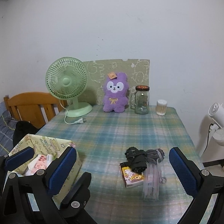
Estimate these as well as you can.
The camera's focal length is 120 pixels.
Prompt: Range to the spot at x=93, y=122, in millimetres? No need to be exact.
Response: 551 mm

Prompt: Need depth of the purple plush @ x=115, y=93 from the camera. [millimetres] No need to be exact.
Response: 594 mm

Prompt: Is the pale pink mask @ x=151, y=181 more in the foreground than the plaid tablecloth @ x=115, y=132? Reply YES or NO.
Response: YES

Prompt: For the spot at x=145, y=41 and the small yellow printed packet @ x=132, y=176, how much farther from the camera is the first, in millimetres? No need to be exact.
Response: 273 mm

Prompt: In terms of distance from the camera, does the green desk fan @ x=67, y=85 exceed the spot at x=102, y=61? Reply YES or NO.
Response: NO

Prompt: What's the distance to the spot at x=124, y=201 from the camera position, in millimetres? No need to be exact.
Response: 210 mm

